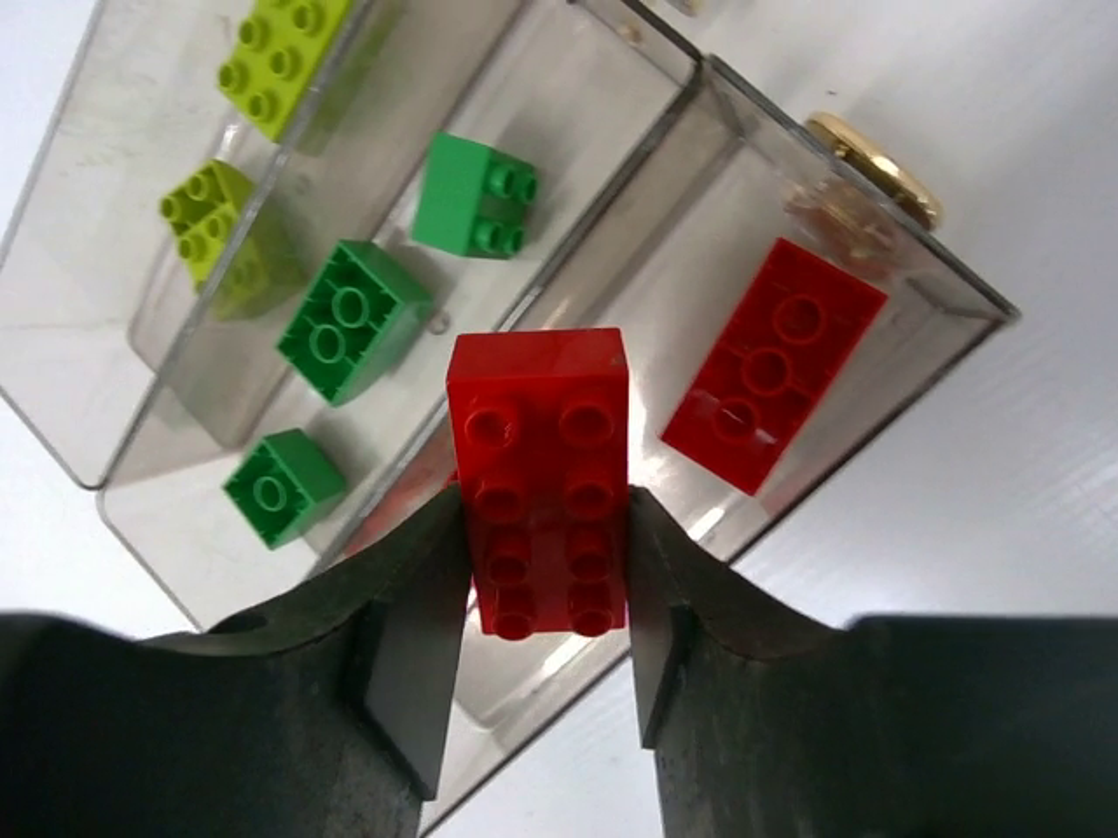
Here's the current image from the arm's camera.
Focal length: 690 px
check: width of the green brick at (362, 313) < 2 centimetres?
No

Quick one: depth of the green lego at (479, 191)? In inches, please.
About 8 inches from the camera.

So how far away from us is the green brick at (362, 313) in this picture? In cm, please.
I'd estimate 23 centimetres.

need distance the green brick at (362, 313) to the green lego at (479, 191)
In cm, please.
Straight line: 7 centimetres.

